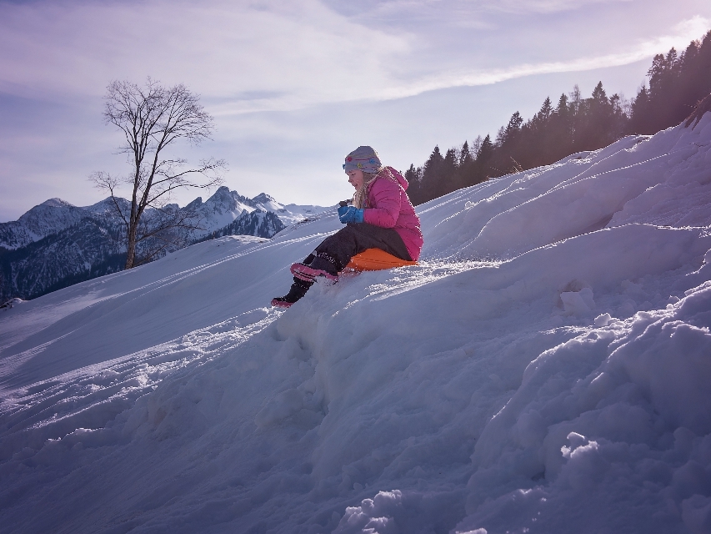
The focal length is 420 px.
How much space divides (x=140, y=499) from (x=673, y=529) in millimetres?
2685

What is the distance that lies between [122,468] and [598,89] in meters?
49.0

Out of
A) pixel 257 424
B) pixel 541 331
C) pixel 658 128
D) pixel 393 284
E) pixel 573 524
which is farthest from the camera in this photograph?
pixel 658 128

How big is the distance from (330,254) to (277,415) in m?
1.74

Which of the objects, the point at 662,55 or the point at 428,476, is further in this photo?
the point at 662,55

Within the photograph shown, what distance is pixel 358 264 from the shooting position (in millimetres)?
4138

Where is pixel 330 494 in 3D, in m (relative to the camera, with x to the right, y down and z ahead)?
(-0.11, 1.05, 1.96)

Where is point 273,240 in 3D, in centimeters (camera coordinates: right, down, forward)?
(-255, -83, 1331)

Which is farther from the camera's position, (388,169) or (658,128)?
(658,128)

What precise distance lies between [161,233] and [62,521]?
1634 centimetres

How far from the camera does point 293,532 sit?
183cm

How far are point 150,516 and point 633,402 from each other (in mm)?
2453

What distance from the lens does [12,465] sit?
3471mm

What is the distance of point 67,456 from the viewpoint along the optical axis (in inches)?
135

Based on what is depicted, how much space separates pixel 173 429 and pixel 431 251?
426cm

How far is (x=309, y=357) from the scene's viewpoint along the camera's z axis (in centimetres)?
345

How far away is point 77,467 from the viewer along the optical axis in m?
3.28

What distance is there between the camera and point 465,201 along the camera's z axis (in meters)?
9.05

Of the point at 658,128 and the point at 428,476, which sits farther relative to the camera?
the point at 658,128

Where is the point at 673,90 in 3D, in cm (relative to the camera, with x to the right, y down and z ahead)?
(2486, -1379, 3229)

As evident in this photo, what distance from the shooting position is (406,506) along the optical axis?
1.64 meters

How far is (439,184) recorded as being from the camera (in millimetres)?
38982

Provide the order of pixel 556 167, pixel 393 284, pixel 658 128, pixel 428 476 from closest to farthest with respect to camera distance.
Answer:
pixel 428 476, pixel 393 284, pixel 556 167, pixel 658 128
